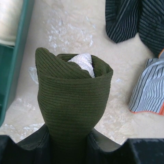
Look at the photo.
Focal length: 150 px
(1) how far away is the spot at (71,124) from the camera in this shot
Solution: The depth is 9.4 cm.
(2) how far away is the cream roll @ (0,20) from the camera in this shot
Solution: The depth is 18.4 cm.
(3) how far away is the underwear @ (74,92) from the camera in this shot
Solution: The depth is 9.0 cm.
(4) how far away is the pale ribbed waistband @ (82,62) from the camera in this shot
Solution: The depth is 10.6 cm.
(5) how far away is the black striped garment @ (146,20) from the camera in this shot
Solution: The depth is 26.1 cm.
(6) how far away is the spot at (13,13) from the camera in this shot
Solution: The depth is 19.0 cm.
